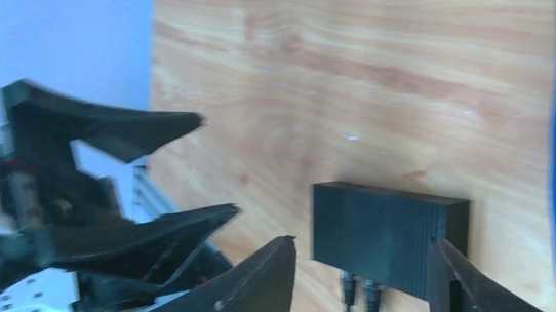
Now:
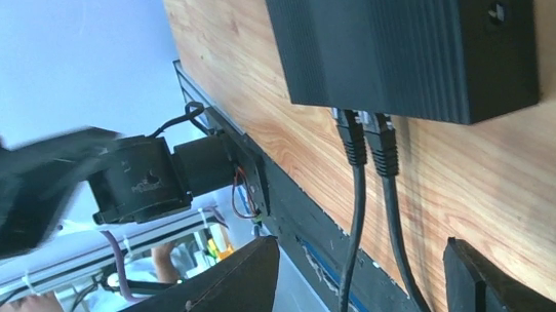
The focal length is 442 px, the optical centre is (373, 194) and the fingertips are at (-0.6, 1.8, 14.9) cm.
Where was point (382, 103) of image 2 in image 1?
[382, 279]
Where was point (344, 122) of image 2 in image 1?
[348, 278]
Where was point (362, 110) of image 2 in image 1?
[368, 278]
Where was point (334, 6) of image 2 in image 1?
[367, 225]
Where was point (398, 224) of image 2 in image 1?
out of view
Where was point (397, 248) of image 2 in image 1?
out of view
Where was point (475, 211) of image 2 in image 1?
out of view
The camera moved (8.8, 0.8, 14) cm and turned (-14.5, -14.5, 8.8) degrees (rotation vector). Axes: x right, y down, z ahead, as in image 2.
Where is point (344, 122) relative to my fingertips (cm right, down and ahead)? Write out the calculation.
Same point in image 1: (348, 278)
Lens distortion: small
Without the rotation = (348, 278) rotated by (14.5, 14.5, -8.8) degrees = (465, 160)
Shift in x = 465 - 344 = 121 px
Pixels from centre = 465 - 373 = 92 px
Depth = (focal length · move right - pixels from centre · move ahead) / shift = (442 · 8.8 - 92 · 14) / 121 = (3889.6 - 1288) / 121 = 2601.6 / 121 = 21.5 cm
Right of the camera = (x - centre x) · depth / focal length = (344 - 373) · 21.5 / 442 = -1.4 cm
Down from the camera = (y - centre y) · depth / focal length = (122 - 194) · 21.5 / 442 = -3.5 cm
Offset = (right, down, depth) - fingertips = (-1.4, -3.5, 21.5) - (-0.6, 1.8, 14.9) = (-0.8, -5.3, 6.6) cm
Between the fingers? no
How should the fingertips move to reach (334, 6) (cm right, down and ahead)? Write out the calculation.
Same point in image 1: (367, 225)
Lens distortion: small
Without the rotation = (367, 225) rotated by (14.5, 14.5, -8.8) degrees = (478, 103)
Shift in x = 478 - 334 = 144 px
Pixels from centre = 478 - 373 = 105 px
Depth = (focal length · move right - pixels from centre · move ahead) / shift = (442 · 8.8 - 105 · 14) / 144 = (3889.6 - 1470) / 144 = 2419.6 / 144 = 16.8 cm
Right of the camera = (x - centre x) · depth / focal length = (334 - 373) · 16.8 / 442 = -1.5 cm
Down from the camera = (y - centre y) · depth / focal length = (6 - 194) · 16.8 / 442 = -7.1 cm
Offset = (right, down, depth) - fingertips = (-1.5, -7.1, 16.8) - (-0.6, 1.8, 14.9) = (-0.9, -8.9, 1.9) cm
Between the fingers? no
